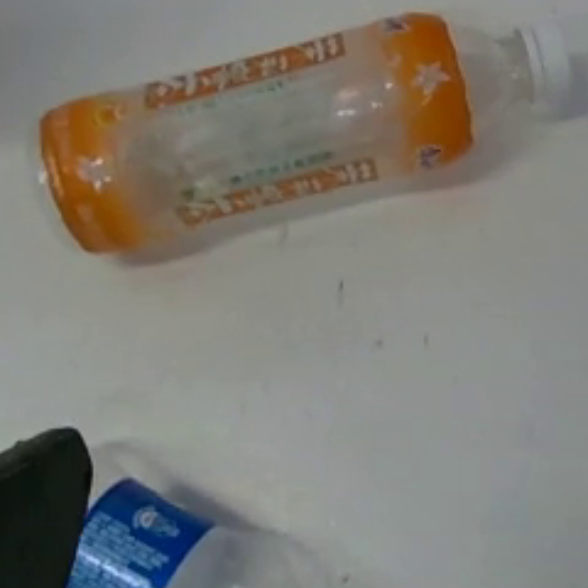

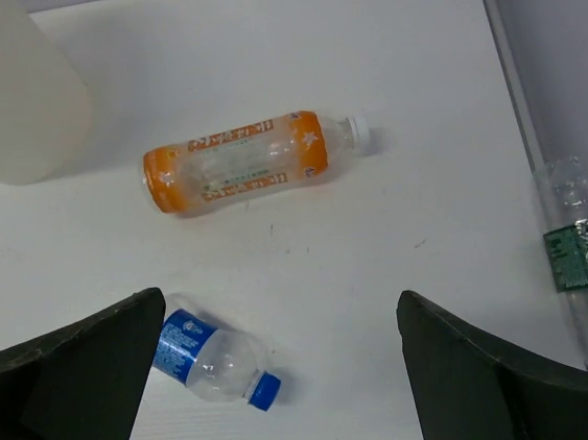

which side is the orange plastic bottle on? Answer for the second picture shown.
left
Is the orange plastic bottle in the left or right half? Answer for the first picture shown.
left
